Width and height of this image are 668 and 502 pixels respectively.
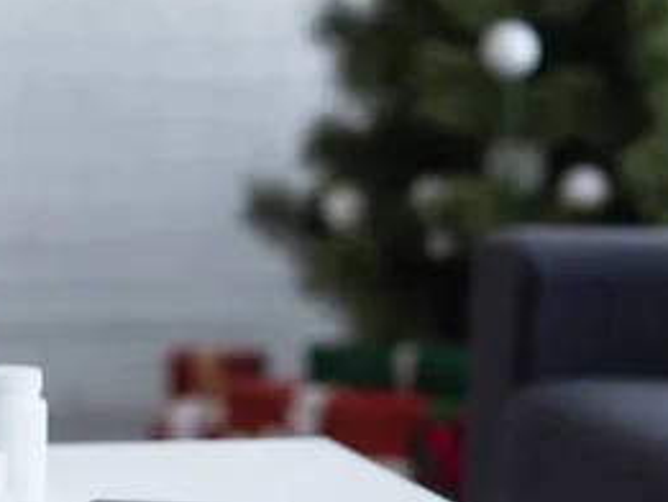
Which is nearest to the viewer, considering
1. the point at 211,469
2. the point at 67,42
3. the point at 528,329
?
the point at 211,469

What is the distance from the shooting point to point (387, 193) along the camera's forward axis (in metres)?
3.48

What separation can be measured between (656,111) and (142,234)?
1.18 m

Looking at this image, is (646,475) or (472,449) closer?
(646,475)

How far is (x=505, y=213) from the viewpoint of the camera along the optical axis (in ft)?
10.7

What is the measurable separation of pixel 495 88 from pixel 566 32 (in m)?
0.19

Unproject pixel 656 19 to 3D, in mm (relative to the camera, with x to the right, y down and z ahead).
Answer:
(503, -362, 3285)

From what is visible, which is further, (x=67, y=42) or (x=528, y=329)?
(x=67, y=42)

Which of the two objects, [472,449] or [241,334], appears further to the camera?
[241,334]

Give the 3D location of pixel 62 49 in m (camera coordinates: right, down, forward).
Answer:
(-0.52, -0.39, 3.97)

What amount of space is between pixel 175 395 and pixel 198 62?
2.39ft

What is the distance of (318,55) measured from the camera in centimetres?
410

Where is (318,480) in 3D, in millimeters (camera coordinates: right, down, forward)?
(-12, 179, 1613)

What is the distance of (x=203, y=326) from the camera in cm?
409

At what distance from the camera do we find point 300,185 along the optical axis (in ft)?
13.2

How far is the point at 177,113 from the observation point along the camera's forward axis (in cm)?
404

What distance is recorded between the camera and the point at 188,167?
406 cm

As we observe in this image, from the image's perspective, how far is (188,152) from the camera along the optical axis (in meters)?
4.05

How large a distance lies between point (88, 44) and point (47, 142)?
0.20 m

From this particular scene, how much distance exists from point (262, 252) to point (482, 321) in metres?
1.64

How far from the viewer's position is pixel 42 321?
4013mm

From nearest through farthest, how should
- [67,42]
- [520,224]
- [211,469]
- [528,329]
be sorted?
[211,469]
[528,329]
[520,224]
[67,42]

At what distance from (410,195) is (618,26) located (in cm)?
43
